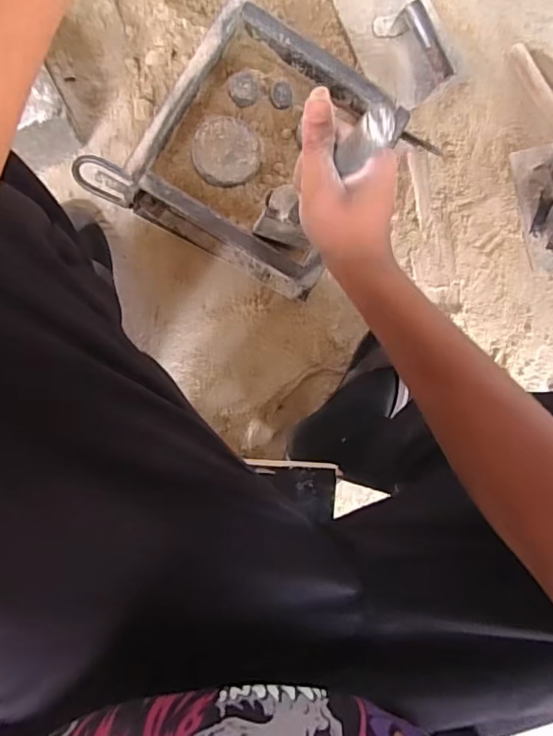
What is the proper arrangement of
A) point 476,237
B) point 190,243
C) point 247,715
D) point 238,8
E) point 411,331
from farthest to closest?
point 476,237
point 190,243
point 238,8
point 411,331
point 247,715

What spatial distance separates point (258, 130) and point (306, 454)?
1.244ft

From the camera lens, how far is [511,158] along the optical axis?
0.704 meters

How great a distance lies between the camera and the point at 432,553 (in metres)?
0.431

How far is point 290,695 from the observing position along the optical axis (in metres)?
0.286

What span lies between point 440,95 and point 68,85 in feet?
1.602

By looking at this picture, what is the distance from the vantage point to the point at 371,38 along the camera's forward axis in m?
0.666

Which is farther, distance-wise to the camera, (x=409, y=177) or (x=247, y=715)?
(x=409, y=177)

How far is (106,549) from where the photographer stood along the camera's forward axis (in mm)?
302

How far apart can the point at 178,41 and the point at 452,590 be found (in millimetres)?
661

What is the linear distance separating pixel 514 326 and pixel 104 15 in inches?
26.52

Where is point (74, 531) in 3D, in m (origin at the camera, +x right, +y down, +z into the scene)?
(-0.112, 0.089, 0.297)

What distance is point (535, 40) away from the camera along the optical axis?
0.709 m

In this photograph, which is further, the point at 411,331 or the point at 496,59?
the point at 496,59

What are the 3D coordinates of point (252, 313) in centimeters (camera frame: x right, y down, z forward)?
(-3.2, -7.3, 68.2)

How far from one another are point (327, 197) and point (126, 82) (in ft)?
1.439

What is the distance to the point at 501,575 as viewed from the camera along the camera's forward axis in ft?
1.312

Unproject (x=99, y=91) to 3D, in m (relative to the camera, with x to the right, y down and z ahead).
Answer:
(-0.222, -0.348, 0.626)

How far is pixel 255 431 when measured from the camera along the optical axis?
686mm

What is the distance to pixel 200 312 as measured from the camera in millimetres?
673

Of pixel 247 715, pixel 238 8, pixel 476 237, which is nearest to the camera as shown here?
pixel 247 715

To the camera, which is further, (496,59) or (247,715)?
(496,59)

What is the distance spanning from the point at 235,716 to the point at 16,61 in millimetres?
284
